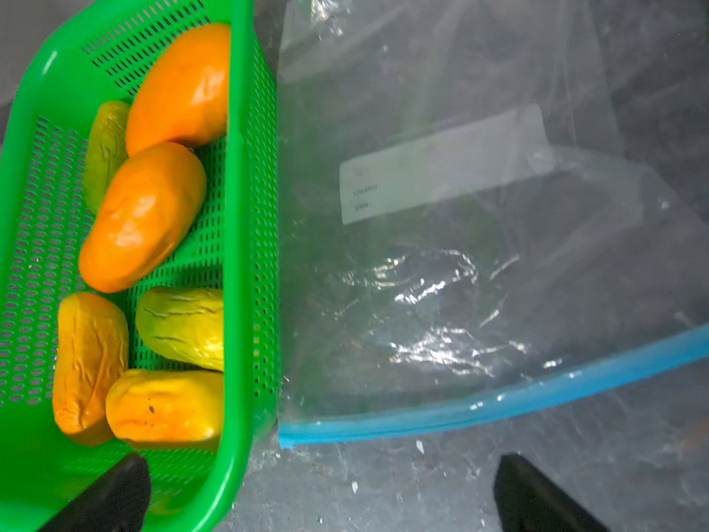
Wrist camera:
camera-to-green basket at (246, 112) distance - 0.200 m
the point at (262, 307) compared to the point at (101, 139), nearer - the point at (262, 307)
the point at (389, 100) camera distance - 0.280 m
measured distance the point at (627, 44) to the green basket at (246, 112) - 0.237 m
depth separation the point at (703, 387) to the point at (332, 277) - 0.077 m
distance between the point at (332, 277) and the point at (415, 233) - 0.067 m
